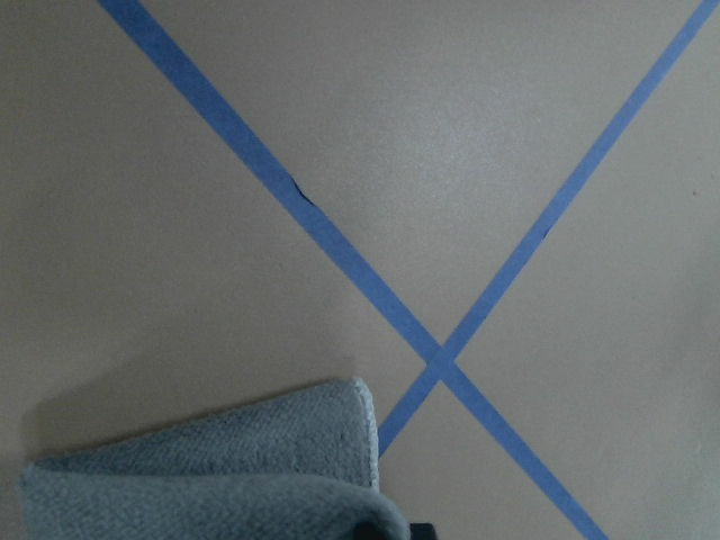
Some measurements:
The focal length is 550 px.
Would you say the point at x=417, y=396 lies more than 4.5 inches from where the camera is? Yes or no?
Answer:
yes
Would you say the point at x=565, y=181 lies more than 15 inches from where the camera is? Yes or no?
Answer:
no
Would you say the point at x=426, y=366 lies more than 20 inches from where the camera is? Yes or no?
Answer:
no
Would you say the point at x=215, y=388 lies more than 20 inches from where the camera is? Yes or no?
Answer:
no
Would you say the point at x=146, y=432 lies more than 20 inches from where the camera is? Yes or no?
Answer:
no
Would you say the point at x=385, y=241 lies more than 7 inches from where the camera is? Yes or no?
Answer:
yes
